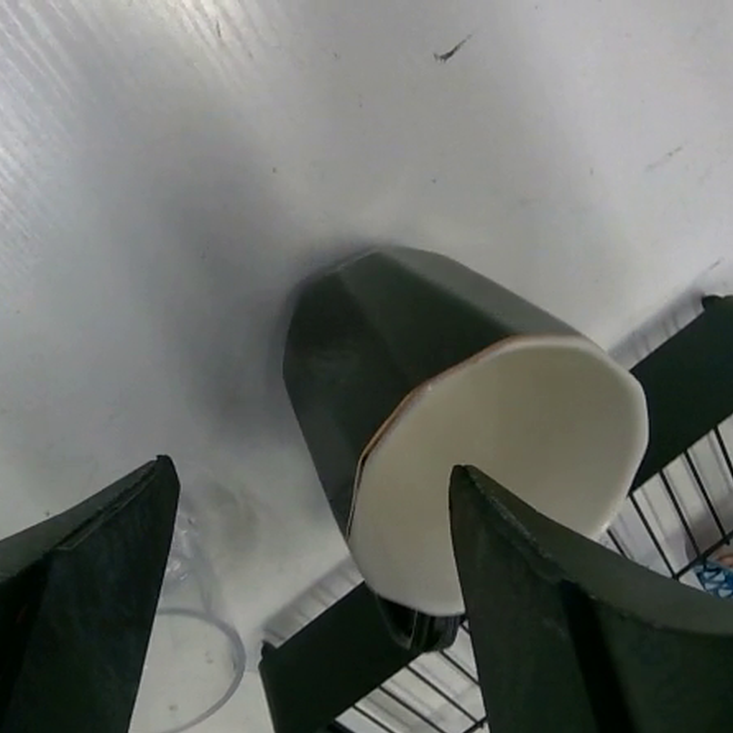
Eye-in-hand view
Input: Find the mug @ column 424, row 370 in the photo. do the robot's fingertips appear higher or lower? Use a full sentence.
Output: The robot's fingertips are lower in the photo.
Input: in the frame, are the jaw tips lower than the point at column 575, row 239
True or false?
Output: True.
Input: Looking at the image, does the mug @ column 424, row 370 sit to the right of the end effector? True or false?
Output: True
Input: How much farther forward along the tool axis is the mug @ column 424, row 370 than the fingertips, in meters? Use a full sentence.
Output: Looking down the gripper's axis, the fingertips are behind the mug @ column 424, row 370 by 0.015 m.
